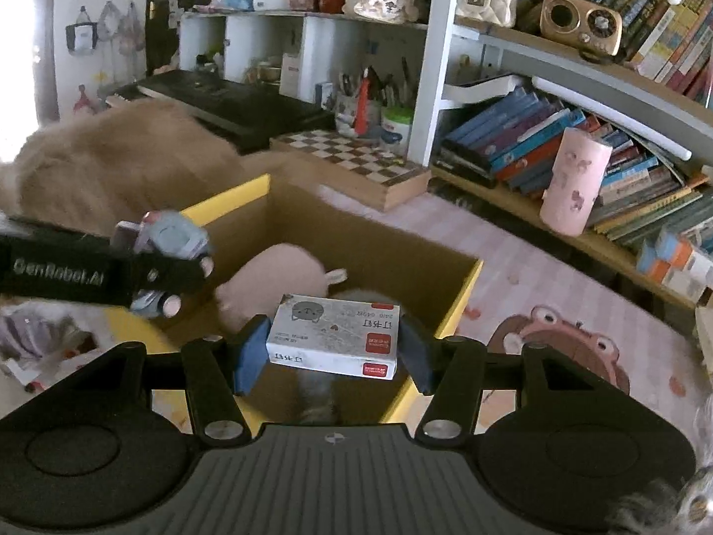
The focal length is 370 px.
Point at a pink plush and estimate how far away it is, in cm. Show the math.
Location: (283, 270)
Edge pixels: (218, 303), (320, 263)
Size in pixels = √((320 - 218)² + (303 - 263)²) = 110 px
True size ≈ 10.4 cm
Distance from the camera = focal length · true size / size in pixels = 370 · 10.4 / 110 = 35.0 cm
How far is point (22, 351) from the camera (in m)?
0.832
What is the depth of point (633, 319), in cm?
41.5
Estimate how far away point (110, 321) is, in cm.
26.6
